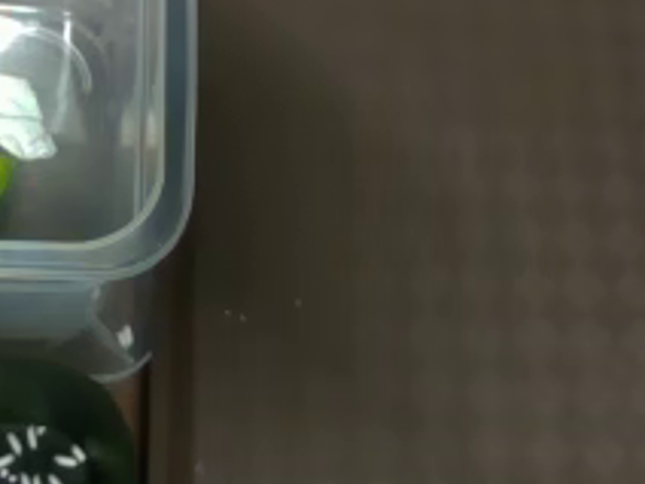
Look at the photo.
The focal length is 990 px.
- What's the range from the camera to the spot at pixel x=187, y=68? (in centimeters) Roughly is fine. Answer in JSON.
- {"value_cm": 22}
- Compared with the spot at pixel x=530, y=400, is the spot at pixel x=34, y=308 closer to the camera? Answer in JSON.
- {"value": true}
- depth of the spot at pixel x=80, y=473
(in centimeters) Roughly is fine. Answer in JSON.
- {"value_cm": 28}
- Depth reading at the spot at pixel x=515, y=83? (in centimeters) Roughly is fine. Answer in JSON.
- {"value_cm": 36}
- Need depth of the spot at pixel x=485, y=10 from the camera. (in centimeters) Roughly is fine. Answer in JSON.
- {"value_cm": 37}
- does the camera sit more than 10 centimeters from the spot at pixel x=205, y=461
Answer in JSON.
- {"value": true}
